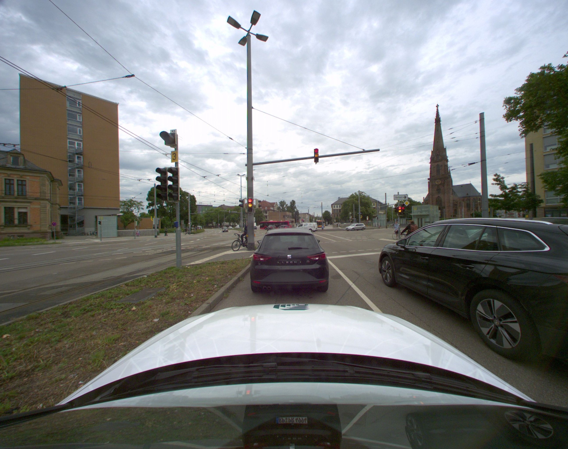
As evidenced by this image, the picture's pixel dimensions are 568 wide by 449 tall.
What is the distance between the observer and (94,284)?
618 cm

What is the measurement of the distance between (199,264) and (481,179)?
72.1 feet

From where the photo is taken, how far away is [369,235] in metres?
27.3

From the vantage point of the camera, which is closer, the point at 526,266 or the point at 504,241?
the point at 526,266

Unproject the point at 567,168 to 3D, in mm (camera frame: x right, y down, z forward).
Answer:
(34240, -6671, 26008)

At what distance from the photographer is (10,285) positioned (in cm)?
619

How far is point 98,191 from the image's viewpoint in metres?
58.9

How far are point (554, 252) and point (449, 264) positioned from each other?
3.83 feet

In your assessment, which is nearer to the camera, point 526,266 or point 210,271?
point 526,266

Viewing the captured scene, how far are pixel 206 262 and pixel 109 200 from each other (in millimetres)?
71049

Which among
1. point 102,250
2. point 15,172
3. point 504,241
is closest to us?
point 504,241

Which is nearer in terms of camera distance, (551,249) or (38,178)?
(551,249)

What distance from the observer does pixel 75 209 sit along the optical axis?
54091 mm

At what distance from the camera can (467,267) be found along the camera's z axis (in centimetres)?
281

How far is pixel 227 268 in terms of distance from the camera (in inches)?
274

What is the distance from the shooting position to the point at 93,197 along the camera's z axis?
5816cm

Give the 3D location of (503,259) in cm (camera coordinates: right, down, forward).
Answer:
(256, 43, 252)

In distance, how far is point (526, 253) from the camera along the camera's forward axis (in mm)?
2331

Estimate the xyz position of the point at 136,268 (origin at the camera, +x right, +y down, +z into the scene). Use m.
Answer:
(-6.14, 1.79, 8.62)

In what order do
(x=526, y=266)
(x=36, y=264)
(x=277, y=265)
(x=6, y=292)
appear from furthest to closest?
1. (x=36, y=264)
2. (x=6, y=292)
3. (x=277, y=265)
4. (x=526, y=266)

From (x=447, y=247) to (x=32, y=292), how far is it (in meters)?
9.52

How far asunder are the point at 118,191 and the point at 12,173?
1255 inches

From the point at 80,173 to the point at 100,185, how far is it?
4667mm
